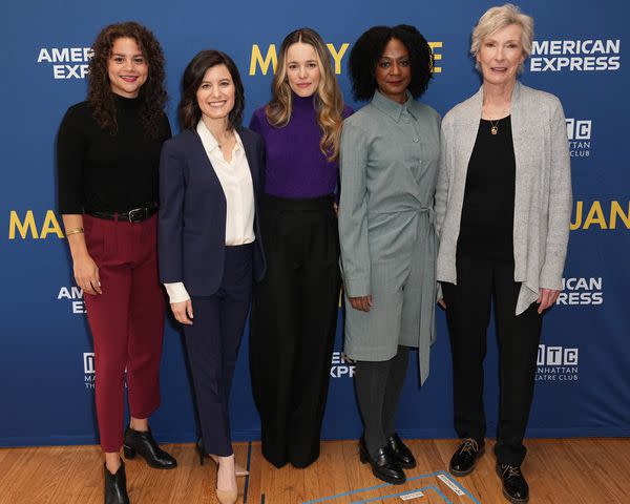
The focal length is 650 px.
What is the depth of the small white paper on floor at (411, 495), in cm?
249.8
